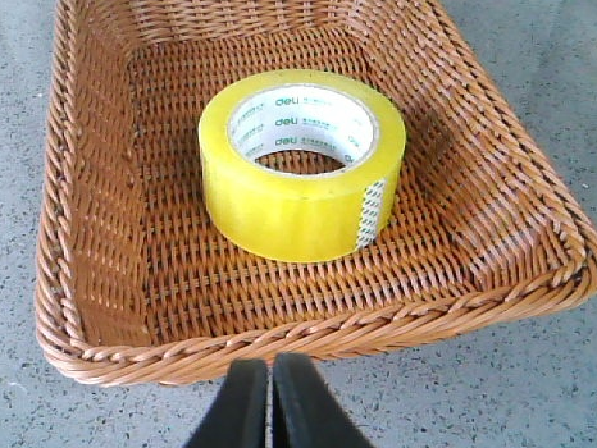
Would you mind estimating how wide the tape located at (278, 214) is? It measures about 0.100 m.
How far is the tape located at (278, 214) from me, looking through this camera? About 0.306 m.
